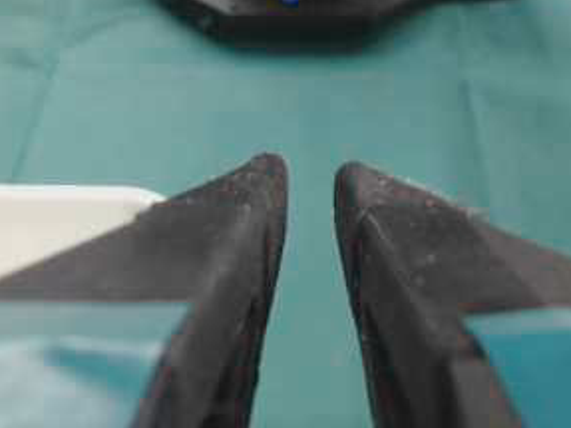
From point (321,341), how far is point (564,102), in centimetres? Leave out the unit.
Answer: 24.6
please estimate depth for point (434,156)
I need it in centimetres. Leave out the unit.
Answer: 67.9
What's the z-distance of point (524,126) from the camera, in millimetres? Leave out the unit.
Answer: 704
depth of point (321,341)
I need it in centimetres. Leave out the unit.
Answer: 56.2
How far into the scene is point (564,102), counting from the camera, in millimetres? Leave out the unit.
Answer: 725
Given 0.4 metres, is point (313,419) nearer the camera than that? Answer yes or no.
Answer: no
